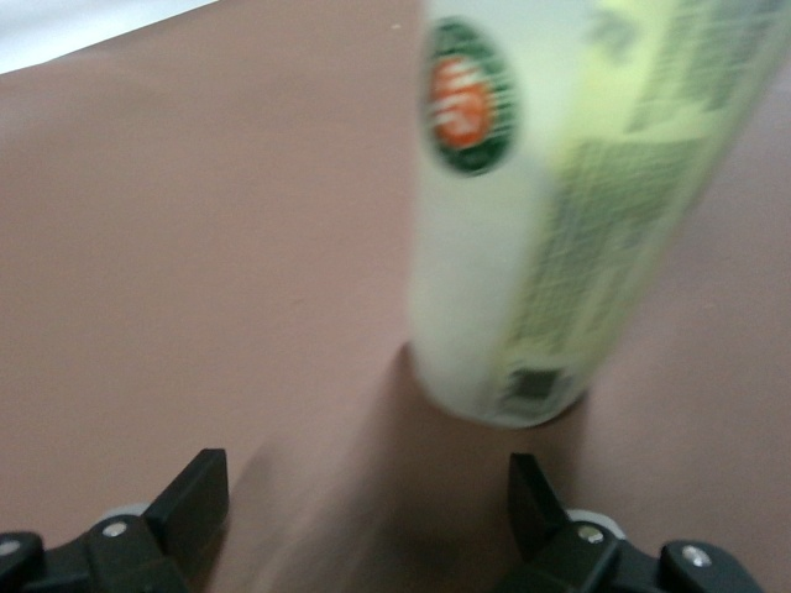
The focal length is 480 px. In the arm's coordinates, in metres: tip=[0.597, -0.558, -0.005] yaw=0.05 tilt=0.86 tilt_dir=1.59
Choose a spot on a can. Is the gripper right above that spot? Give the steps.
Can: pixel (532, 247)
Spot straight below the gripper: (369, 482)
Gap right in the image ≈ 0.039 m
Gap up in the image ≈ 0.012 m
Image right, in the arm's axes = (cos(yaw), sin(yaw)) = (cos(0.05), sin(0.05)) = (0.999, 0.050)
Image up, in the arm's axes = (-sin(yaw), cos(yaw)) = (-0.050, 0.999)
Move = gap right * image right + gap up * image up = 0.039 * (0.999, 0.050) + 0.012 * (-0.050, 0.999) = (0.038, 0.014) m
Target = tip + move = (0.597, -0.558) + (0.038, 0.014) = (0.635, -0.544) m
Length of the move = sqrt(0.038^2 + 0.014^2) = 0.040 m
Lined up (within 0.02 m)? 0.040 >= 0.02, so no
